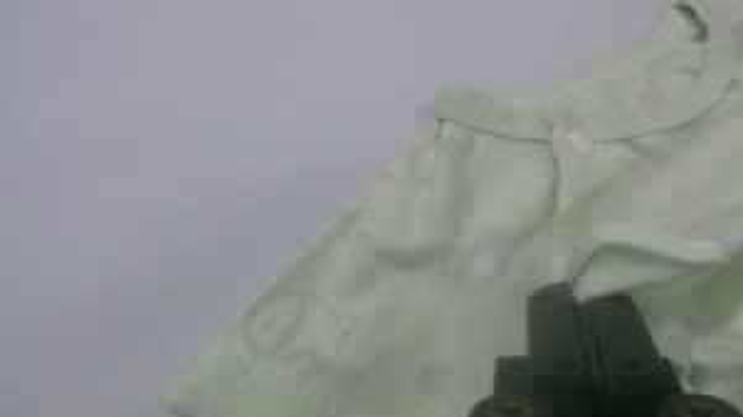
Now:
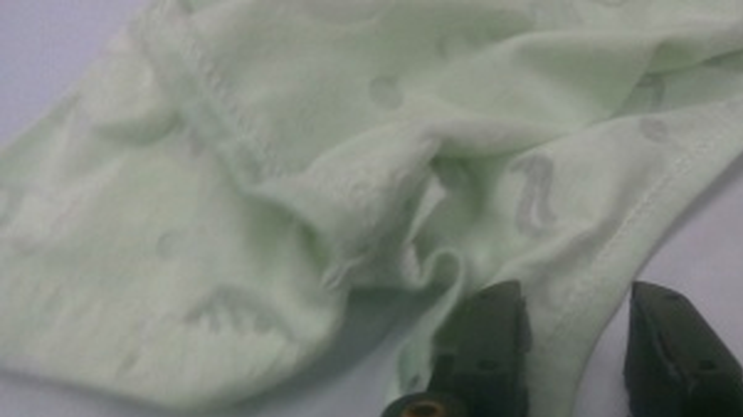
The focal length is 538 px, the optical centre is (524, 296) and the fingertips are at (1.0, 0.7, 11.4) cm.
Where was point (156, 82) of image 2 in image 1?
[427, 213]
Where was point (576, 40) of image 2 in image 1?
out of view
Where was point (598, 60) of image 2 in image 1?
out of view
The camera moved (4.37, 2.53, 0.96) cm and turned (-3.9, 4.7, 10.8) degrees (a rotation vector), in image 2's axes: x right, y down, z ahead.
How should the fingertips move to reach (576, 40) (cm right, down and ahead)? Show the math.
Same point in image 1: out of view, so can't triangulate
Estimated depth ≈ 13.3 cm
Right of the camera = (x - centre x) · depth / focal length = (576 - 524) · 13.3 / 538 = 1.3 cm
Down from the camera = (y - centre y) · depth / focal length = (40 - 296) · 13.3 / 538 = -6.3 cm
Offset = (right, down, depth) - fingertips = (1.3, -6.3, 13.3) - (1.0, 0.7, 11.4) = (0.3, -7.0, 1.9) cm
Would closing now pinch that exact spot? no
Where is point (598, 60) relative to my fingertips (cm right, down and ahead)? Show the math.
Same point in image 1: out of view, so can't triangulate
Estimated depth ≈ 13.6 cm
Right of the camera = (x - centre x) · depth / focal length = (598 - 524) · 13.6 / 538 = 1.9 cm
Down from the camera = (y - centre y) · depth / focal length = (60 - 296) · 13.6 / 538 = -6.0 cm
Offset = (right, down, depth) - fingertips = (1.9, -6.0, 13.6) - (1.0, 0.7, 11.4) = (0.9, -6.7, 2.2) cm
Would closing now pinch that exact spot? no
